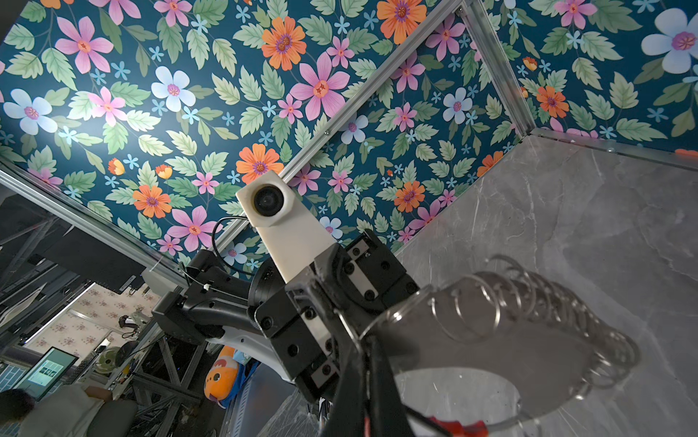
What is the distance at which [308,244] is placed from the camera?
0.19m

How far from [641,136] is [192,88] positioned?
37.15 inches

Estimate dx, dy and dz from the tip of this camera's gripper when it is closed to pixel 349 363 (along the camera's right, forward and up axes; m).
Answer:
(-0.004, -0.016, 0.005)

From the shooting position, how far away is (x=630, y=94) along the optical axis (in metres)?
0.43

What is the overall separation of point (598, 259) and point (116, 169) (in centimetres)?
103.7

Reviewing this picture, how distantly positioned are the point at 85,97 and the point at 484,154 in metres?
1.02

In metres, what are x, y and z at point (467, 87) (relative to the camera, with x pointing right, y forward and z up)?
(0.279, 0.675, 0.317)

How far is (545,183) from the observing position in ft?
1.81

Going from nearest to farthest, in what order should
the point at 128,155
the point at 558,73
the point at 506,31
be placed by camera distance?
1. the point at 558,73
2. the point at 506,31
3. the point at 128,155

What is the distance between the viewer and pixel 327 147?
2.224 ft

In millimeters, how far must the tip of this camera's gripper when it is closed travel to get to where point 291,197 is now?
121

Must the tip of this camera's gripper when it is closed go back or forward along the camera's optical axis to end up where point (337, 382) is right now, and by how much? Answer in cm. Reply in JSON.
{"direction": "back", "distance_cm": 2.3}

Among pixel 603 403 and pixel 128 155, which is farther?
pixel 128 155

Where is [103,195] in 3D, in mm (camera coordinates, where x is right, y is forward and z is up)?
(-677, 632, 38)

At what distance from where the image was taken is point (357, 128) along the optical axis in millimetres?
671

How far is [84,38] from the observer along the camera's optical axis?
0.51 meters

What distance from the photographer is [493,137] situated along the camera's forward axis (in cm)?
74.6

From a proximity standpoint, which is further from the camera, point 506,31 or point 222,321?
point 506,31

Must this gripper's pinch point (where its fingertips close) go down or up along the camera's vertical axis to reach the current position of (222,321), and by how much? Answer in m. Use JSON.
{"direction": "down", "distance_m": 0.079}

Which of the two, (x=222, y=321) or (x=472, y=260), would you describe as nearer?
(x=222, y=321)

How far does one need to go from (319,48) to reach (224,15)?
0.678 ft

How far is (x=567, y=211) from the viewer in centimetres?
47.9

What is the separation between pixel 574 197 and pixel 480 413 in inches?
16.21

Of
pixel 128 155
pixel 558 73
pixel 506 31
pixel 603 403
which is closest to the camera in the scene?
pixel 603 403

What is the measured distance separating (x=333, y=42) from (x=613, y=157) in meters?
0.64

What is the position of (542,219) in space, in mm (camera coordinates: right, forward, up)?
(363, 505, -16)

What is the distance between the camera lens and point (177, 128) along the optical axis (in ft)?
1.97
